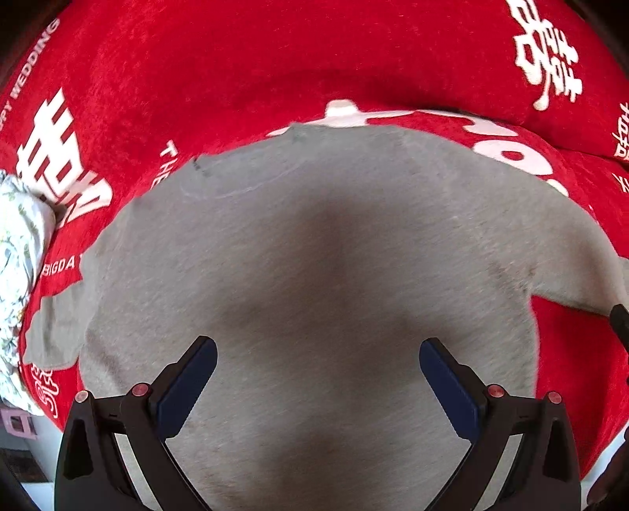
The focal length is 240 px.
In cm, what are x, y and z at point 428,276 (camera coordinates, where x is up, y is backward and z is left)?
(-0.6, -14.5, -7.2)

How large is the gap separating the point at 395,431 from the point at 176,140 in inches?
15.88

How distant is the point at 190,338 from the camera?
0.509 feet

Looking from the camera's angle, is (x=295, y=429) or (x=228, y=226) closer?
(x=295, y=429)

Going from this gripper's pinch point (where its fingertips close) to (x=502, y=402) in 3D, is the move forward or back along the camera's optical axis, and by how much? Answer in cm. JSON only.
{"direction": "back", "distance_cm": 7.8}

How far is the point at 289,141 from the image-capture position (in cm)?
22.8

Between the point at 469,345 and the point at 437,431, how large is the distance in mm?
57

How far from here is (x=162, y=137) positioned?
0.255 metres

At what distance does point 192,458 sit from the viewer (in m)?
0.119

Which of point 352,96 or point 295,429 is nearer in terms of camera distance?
point 295,429

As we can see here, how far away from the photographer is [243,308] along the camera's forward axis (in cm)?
15.8

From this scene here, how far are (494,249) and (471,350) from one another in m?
0.076

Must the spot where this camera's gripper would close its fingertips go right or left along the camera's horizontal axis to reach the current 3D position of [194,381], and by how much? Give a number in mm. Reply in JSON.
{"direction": "left", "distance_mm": 49}

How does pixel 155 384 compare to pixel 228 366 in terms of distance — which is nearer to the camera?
pixel 155 384

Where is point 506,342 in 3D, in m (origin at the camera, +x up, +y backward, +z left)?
(-0.048, -0.115, -0.122)

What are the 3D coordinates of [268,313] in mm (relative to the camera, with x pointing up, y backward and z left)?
(-30, -154, 32)

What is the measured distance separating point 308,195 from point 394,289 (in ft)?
0.327

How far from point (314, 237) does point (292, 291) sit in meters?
0.042

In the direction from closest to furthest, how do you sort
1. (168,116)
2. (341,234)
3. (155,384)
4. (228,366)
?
(155,384)
(228,366)
(341,234)
(168,116)

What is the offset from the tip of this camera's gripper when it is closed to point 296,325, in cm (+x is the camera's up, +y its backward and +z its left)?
(-0.1, -1.7, 1.2)

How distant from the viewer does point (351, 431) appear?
0.118 m

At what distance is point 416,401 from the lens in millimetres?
118

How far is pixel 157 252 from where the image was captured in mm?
194

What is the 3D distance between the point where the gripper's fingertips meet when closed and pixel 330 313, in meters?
0.020

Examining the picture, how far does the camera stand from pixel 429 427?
11.0 centimetres

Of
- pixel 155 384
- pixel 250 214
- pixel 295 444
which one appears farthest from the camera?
pixel 250 214

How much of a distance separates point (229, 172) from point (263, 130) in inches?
3.33
